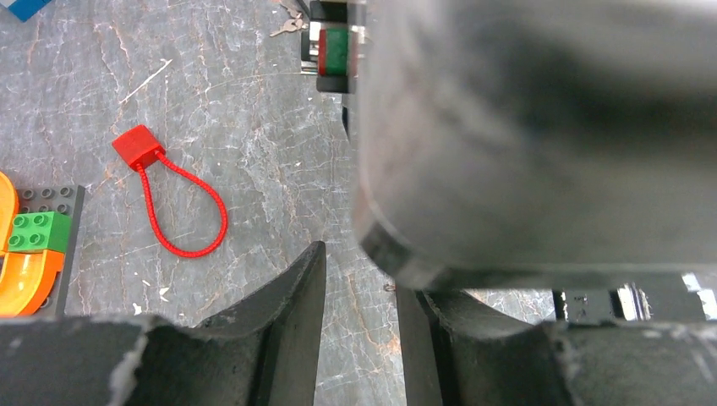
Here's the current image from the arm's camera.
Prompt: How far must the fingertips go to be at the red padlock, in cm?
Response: roughly 28.0 centimeters

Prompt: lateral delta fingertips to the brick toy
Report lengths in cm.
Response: 26.0 centimeters left

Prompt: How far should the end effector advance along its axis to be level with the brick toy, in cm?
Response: roughly 8.0 centimeters

